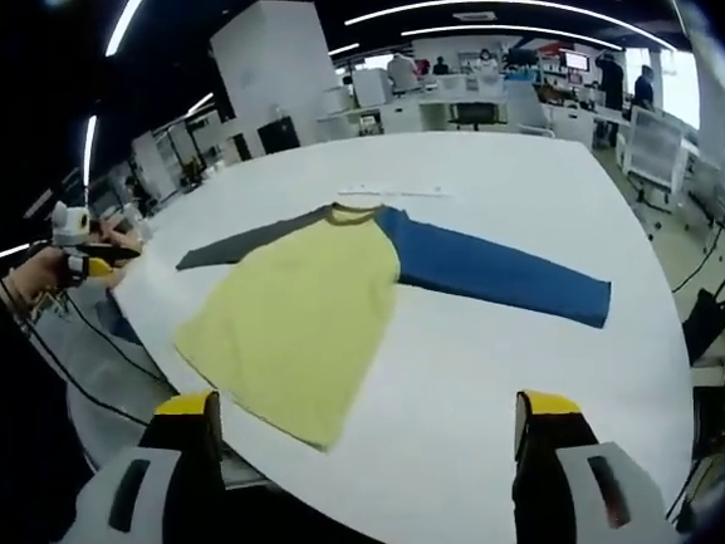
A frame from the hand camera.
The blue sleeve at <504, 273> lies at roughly 0.331 m from the camera.
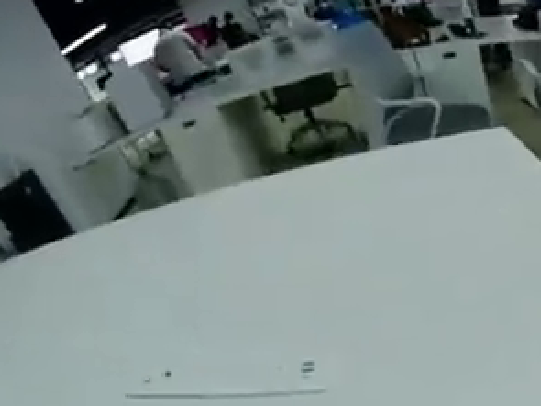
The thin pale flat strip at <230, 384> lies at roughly 0.437 m from the camera.
